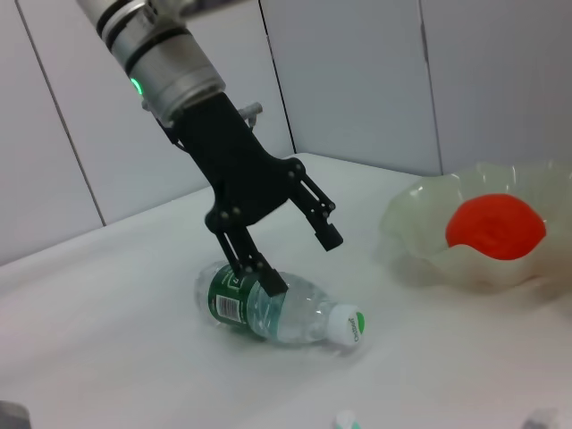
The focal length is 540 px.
camera-to-point x=79, y=385 distance	50 centimetres.
range to point x=492, y=319	45 centimetres.
point x=121, y=168 vs point x=396, y=412 nearer	Point x=396, y=412.
point x=93, y=392 depth (from camera)	49 centimetres.
point x=477, y=113 z-depth	69 centimetres.
point x=249, y=42 distance from lens	101 centimetres.
